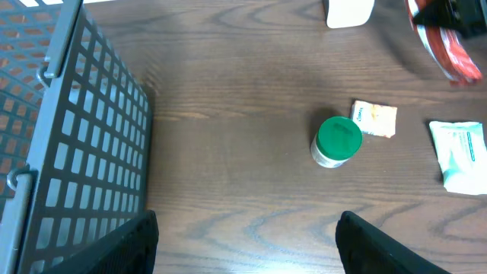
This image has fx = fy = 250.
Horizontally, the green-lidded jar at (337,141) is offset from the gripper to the right.
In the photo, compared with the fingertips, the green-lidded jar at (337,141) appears higher.
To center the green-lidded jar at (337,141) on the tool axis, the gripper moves 13.8 cm to the right and 9.8 cm down.
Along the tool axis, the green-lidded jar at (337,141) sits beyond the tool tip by 26.0 cm.
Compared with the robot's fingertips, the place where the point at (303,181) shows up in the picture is higher.
